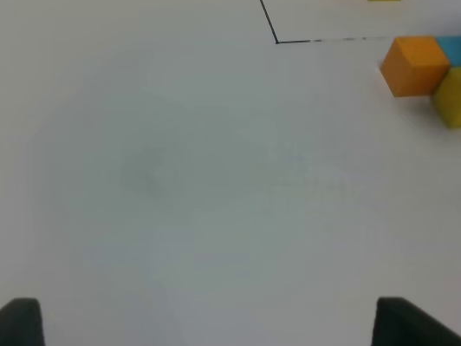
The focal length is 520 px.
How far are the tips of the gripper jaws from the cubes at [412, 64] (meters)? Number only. 0.412
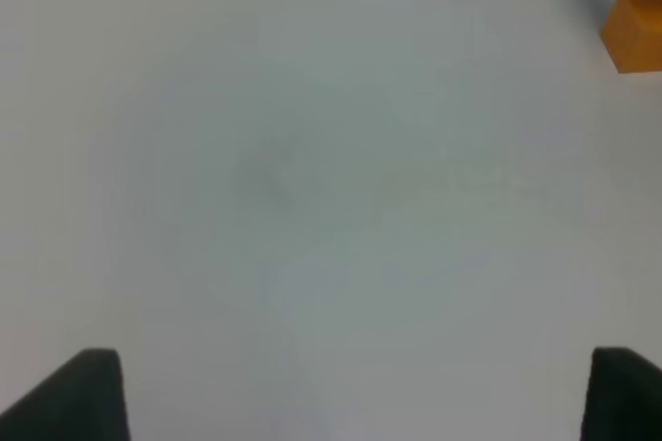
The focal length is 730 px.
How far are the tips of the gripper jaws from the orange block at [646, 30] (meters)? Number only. 0.413
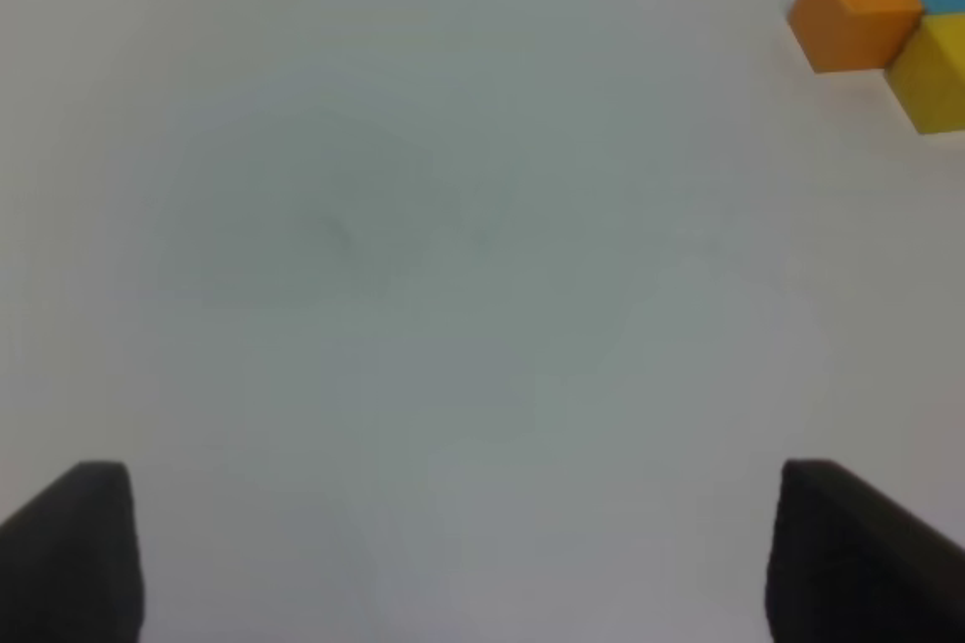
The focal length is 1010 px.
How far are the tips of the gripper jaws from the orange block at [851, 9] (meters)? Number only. 0.413
